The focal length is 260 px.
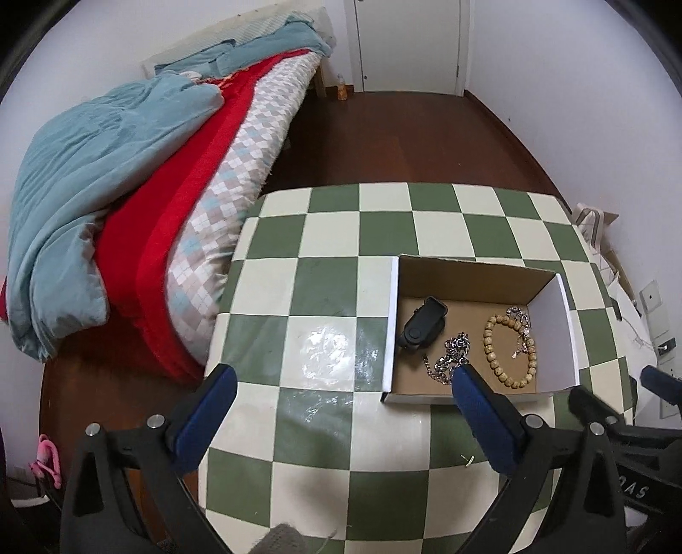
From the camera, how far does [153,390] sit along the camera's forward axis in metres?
0.670

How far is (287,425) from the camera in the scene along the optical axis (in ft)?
0.742

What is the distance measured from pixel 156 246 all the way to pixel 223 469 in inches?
11.96

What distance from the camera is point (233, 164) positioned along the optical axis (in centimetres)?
44.9

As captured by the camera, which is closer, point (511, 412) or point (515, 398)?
point (511, 412)

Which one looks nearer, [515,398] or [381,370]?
[515,398]

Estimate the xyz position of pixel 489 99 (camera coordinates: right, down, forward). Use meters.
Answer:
(1.029, -1.333, 1.256)

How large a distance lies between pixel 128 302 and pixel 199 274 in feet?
0.428

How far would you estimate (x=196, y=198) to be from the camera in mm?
373

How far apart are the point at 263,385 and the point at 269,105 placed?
2.477ft

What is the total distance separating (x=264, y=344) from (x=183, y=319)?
0.144 metres

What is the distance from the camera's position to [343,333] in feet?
0.885

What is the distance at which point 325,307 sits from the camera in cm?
28.7

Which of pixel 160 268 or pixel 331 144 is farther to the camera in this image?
pixel 331 144

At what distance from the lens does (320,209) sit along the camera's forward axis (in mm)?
365

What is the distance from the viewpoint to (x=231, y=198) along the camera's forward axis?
16.14 inches

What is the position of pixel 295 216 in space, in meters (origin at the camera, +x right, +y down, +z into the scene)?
(-0.069, -0.104, 0.363)

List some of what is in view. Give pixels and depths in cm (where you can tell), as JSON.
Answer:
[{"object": "black wristband", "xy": [422, 326], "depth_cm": 21.0}, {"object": "silver chain", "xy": [452, 356]}, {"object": "wooden bead bracelet", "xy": [495, 358]}, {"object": "white door", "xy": [409, 43]}, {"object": "open cardboard box", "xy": [390, 324], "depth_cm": 19.6}]
